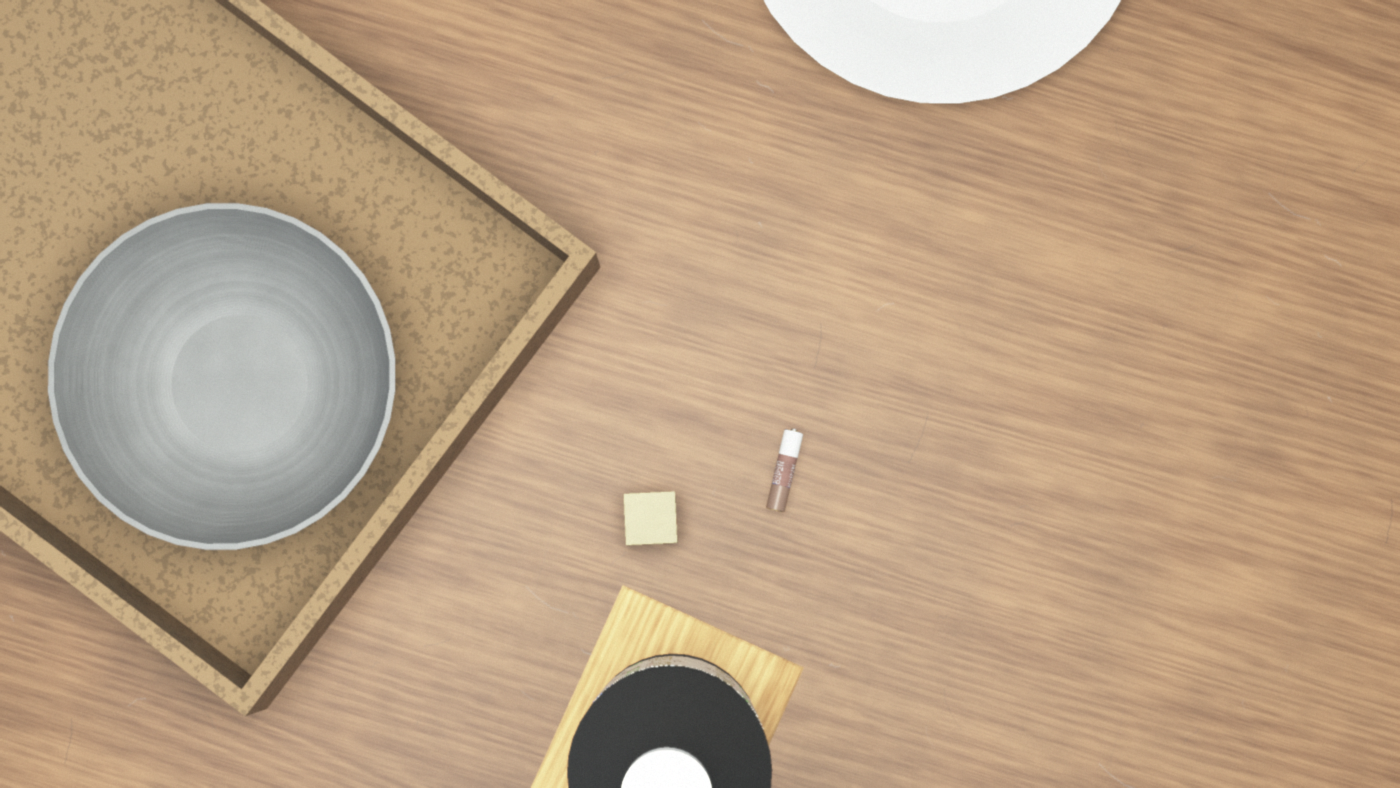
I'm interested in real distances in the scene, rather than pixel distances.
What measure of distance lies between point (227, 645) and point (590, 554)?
0.202 m

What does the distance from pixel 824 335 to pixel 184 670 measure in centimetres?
39.2

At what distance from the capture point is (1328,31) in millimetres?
1570

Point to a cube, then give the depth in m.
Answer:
(650,518), 1.526 m

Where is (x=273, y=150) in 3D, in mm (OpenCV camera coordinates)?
(-233, -133, 1562)

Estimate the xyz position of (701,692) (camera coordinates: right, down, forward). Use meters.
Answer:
(0.001, 0.109, 1.045)

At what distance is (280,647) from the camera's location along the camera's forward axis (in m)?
1.474

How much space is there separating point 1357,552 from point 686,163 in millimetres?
422

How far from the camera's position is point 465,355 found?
1.556m

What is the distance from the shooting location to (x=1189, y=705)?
5.079ft

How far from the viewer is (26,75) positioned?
1.565 meters

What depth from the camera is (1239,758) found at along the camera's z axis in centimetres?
154.6

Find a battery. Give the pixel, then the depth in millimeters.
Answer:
(784, 470), 1545 millimeters

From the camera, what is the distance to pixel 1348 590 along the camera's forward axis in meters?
1.552

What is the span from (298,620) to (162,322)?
19.1 centimetres

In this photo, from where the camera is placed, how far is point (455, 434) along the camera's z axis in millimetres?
1481
